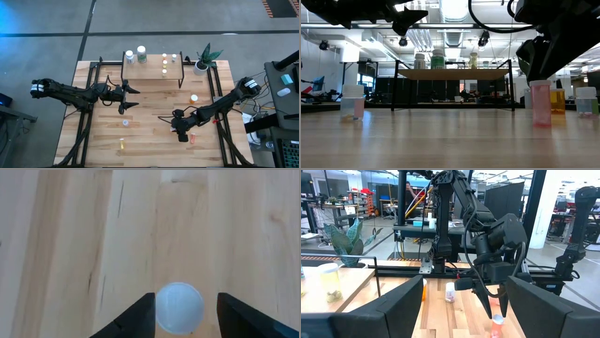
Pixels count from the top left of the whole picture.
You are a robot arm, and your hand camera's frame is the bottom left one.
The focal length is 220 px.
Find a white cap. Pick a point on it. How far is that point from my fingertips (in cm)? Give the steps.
Where the fingertips would meet: at (192, 303), depth ≈ 10.9 cm
White cap: at (180, 308), depth ≈ 11.2 cm
Forward = object depth - fingertip depth = 11.2 - 10.9 = 0.3 cm
Right of the fingertips ≈ -0.6 cm
Down from the fingertips ≈ 0.3 cm
Straight-line distance = √(forward² + right² + down²) = √(0.3² + (-0.6)² + 0.3²) = 0.7 cm
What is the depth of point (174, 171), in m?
0.20
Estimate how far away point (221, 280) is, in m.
0.17
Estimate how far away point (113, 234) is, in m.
0.19
